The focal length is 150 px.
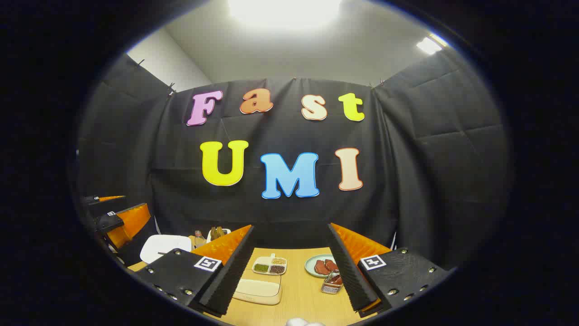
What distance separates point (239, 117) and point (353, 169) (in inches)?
33.27

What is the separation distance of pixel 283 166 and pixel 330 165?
0.296m

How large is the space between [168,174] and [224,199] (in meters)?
0.493

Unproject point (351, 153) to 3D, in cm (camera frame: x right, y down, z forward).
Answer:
(40.2, -9.8, 89.8)

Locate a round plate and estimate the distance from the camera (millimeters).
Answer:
(309,266), 511 millimeters

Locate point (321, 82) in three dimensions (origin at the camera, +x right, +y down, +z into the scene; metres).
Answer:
(0.255, -0.787, 0.991)

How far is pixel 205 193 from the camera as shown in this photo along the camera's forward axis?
78.7cm

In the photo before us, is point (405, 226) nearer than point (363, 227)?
Yes

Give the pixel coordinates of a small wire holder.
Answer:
[332,282]

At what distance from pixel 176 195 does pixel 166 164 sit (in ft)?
0.885

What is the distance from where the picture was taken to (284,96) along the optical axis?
36.31 inches

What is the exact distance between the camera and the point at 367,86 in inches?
41.46

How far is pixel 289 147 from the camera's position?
870mm

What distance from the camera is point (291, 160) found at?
861 mm

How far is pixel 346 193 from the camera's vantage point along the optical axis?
2.819 ft

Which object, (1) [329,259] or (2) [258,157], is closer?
(1) [329,259]

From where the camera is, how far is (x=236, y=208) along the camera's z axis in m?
0.797

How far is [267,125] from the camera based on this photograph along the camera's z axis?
34.56 inches

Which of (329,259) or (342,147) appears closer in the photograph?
(329,259)

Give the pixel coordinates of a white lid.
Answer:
[165,247]
